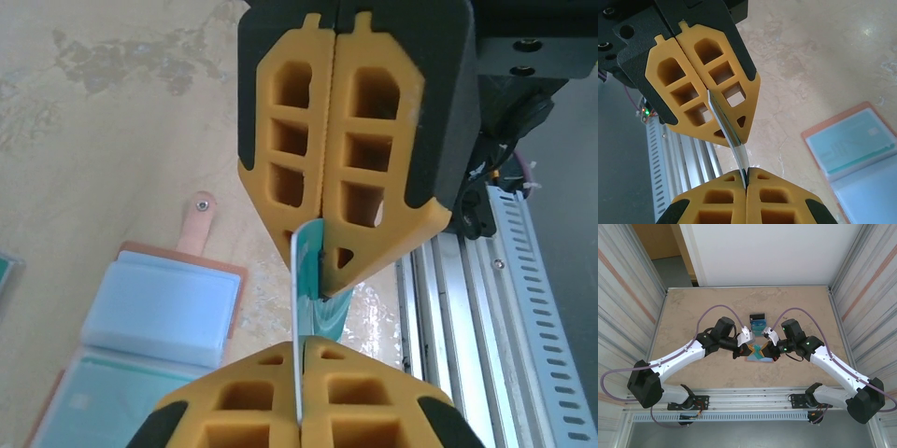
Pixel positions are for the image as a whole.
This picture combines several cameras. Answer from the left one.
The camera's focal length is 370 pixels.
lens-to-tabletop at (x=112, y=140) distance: 351mm
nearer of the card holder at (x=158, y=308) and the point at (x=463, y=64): the point at (x=463, y=64)
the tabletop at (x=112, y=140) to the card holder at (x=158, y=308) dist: 183mm
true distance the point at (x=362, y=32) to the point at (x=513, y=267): 356mm
